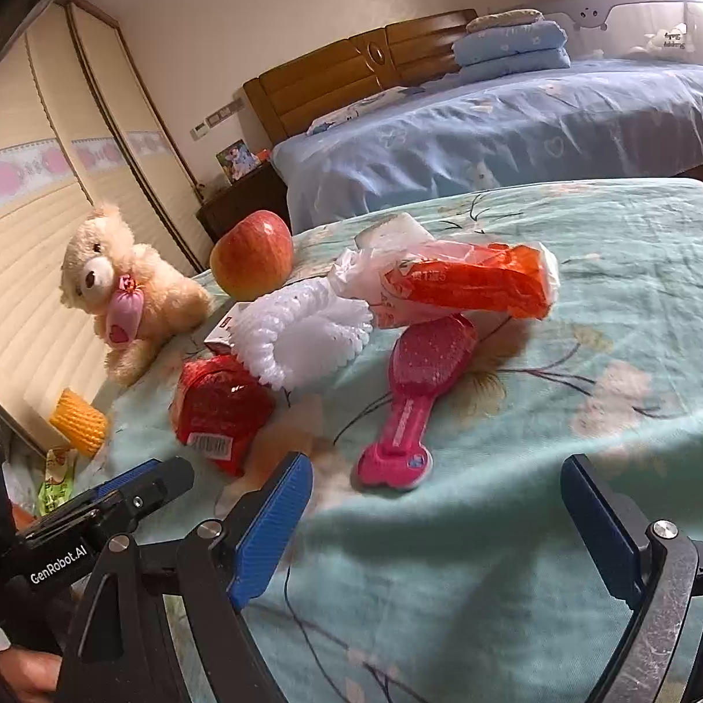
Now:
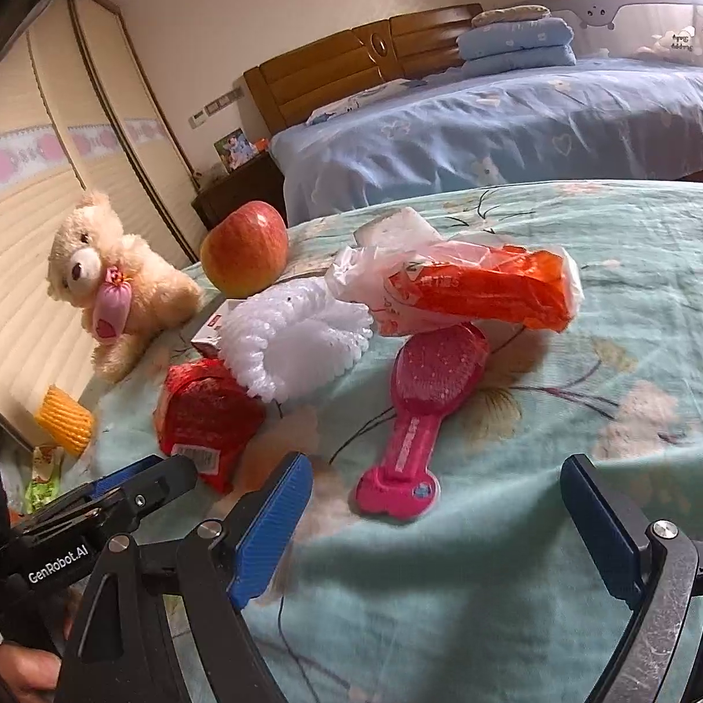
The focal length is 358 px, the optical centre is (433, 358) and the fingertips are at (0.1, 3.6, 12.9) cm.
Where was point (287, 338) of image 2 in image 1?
[294, 334]
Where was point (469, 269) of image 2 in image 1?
[455, 264]
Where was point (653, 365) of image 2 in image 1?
[629, 347]
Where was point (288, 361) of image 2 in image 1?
[295, 355]
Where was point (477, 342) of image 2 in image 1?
[466, 331]
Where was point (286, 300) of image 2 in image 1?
[293, 298]
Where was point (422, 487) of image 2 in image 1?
[416, 458]
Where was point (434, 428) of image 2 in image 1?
[427, 408]
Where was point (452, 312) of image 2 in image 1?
[442, 303]
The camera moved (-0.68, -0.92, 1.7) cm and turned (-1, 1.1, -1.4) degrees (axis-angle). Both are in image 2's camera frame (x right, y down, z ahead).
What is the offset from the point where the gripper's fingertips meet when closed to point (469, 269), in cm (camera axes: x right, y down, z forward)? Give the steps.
Match in image 1: (455, 264)
Lens distortion: small
With the camera's turn undone = (455, 264) rotated by (1, -1.1, 1.4) degrees = (451, 258)
Disparity in x = 451 − 469 = -18 px
Pixels from centre = 451 − 433 = 18 px
Depth = (focal length × move right − pixels from centre × move ahead) ÷ disparity = (358 × (-0.68) − 18 × 1.7) ÷ (-18) = (-243.44 − 30.6) ÷ (-18) = -274.04 ÷ (-18) = 15.2 cm
Right of the camera = (x − centre x) × depth ÷ focal length = (469 − 433) × 15.2 ÷ 358 = 1.5 cm
Down from the camera = (y − centre y) × depth ÷ focal length = (269 − 358) × 15.2 ÷ 358 = -3.8 cm
Offset = (right, down, depth) − fingertips = (1.5, -3.8, 15.2) − (0.1, 3.6, 12.9) = (1.4, -7.4, 2.3) cm
Is that point where the fingertips would close? no
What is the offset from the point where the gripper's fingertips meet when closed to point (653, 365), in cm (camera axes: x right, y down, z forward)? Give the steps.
Match in image 1: (629, 347)
Lens distortion: too large to triangulate
Estimated depth ≈ 13.7 cm
Right of the camera ≈ 9.7 cm
Down from the camera ≈ 0.3 cm
Offset = (right, down, depth) − fingertips = (9.7, 0.3, 13.7) − (0.1, 3.6, 12.9) = (9.6, -3.3, 0.8) cm
Is that point where the fingertips would close? no
